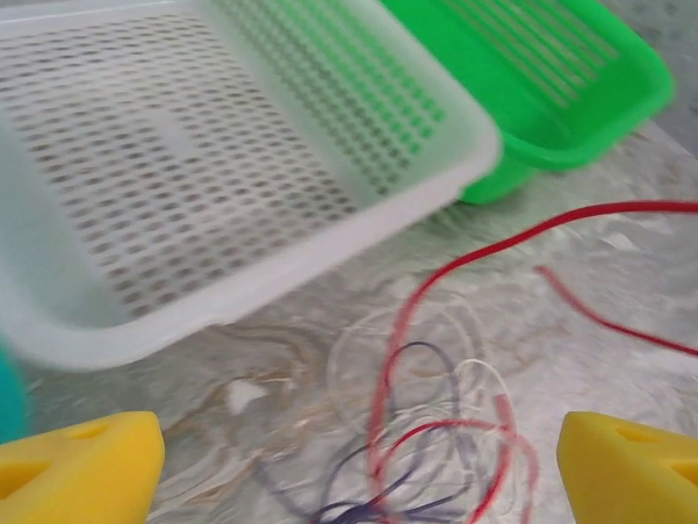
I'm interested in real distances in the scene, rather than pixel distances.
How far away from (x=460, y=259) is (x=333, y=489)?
0.190 metres

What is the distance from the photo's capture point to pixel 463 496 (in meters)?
0.261

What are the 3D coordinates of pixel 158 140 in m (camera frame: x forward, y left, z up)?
(0.320, 0.134, 0.086)

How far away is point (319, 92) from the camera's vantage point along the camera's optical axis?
0.347 metres

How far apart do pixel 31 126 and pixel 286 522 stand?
0.290 metres

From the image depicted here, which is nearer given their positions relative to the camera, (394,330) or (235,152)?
(394,330)

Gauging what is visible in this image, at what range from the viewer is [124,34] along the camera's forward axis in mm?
364

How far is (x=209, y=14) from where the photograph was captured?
1.305 ft

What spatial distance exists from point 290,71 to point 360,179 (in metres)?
0.105

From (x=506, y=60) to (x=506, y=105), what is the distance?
0.063 metres

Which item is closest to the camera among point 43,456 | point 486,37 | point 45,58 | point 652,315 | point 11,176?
point 43,456

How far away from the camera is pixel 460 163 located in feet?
0.812

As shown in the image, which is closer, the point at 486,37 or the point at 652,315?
the point at 652,315

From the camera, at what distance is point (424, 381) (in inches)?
11.44

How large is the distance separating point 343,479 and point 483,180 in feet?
0.741

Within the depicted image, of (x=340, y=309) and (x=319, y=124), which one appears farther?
(x=319, y=124)

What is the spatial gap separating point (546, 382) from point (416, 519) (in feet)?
0.444

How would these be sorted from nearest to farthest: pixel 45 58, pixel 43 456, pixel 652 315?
pixel 43 456 → pixel 45 58 → pixel 652 315

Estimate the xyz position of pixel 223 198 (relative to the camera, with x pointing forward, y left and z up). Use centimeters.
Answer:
(31.2, 8.6, 4.4)

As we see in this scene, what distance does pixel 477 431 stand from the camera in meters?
0.283

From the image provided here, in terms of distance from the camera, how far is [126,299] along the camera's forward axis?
0.849ft

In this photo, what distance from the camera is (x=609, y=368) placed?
0.338m

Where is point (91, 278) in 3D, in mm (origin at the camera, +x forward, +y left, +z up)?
(258, 147, -9)
